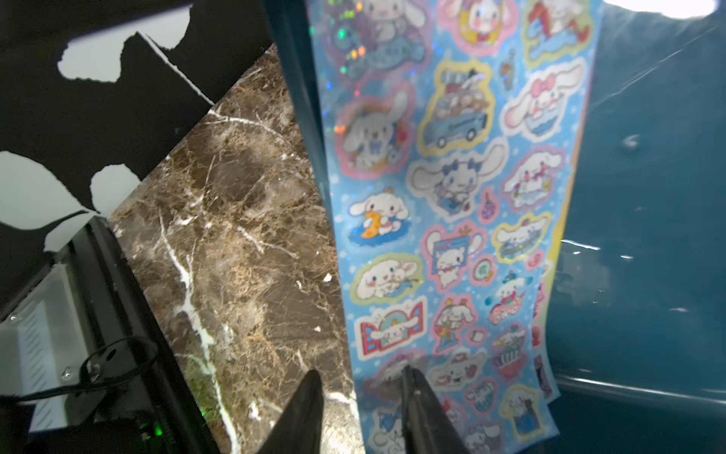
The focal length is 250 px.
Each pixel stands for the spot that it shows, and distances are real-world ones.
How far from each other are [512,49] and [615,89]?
1.64 inches

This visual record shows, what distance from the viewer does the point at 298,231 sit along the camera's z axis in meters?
0.228

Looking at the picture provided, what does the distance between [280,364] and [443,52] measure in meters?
0.195

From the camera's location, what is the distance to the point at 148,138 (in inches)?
13.83

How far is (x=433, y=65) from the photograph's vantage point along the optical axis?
70 mm

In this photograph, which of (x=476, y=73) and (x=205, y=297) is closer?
(x=476, y=73)

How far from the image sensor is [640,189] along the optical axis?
0.304ft

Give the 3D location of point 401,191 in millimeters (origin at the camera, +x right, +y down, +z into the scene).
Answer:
(11, -10, 69)

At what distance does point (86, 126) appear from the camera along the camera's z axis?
0.305 m

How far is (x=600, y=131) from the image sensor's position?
0.281 feet

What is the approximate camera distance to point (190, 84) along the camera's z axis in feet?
1.180

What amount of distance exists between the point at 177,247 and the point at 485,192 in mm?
301

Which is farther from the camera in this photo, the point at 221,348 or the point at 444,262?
the point at 221,348

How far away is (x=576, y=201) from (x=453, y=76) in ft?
0.245

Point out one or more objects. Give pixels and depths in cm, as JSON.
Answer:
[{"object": "light-blue sheet", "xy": [452, 196], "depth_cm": 7.5}]

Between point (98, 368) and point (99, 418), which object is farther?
point (98, 368)

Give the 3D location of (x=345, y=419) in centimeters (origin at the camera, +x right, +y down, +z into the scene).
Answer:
(-0.9, 10.7, 15.7)

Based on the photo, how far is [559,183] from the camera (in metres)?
0.089
